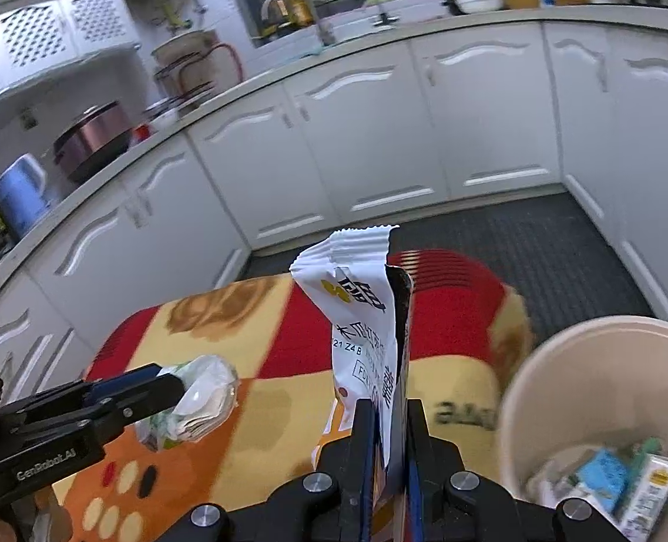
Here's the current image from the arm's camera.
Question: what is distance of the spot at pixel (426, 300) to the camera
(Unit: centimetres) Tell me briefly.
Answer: The depth of the spot at pixel (426, 300) is 31.1 cm.

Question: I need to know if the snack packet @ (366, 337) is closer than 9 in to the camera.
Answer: yes

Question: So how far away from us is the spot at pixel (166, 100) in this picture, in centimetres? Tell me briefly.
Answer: The spot at pixel (166, 100) appears at a camera distance of 149.5 cm.

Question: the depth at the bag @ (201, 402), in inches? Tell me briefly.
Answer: The bag @ (201, 402) lies at roughly 6.8 in from the camera.

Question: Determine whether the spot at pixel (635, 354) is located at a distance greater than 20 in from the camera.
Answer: no

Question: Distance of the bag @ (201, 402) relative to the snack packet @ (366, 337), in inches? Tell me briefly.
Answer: Measured in 3D, the distance from the snack packet @ (366, 337) to the bag @ (201, 402) is 4.4 in.

